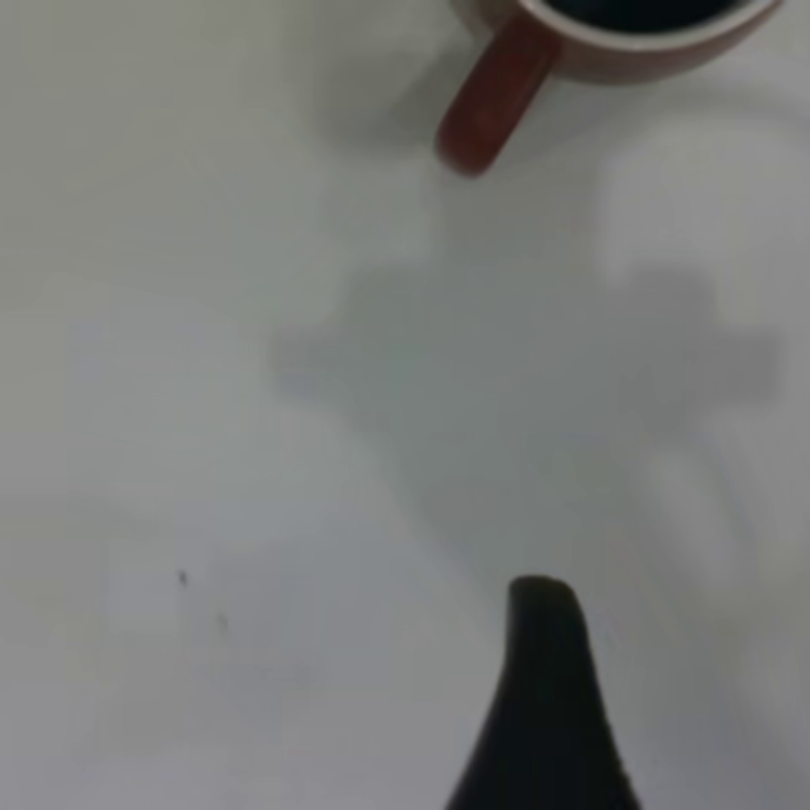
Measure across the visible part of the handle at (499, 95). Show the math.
True size ~ 1.6 cm
Edges: (470, 77), (524, 111)
Size in pixels = sqrt((524 - 470)**2 + (111 - 77)**2) = 64 px
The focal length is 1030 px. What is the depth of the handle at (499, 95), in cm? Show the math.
Depth = focal length * true size / size in pixels = 1030 * 1.6 / 64 = 25.8 cm
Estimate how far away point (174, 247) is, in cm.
33.8
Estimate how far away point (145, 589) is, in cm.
37.6
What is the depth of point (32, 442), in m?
0.36
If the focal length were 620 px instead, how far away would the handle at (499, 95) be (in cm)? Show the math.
Depth = focal length * true size / size in pixels = 620 * 1.6 / 64 = 15.5 cm
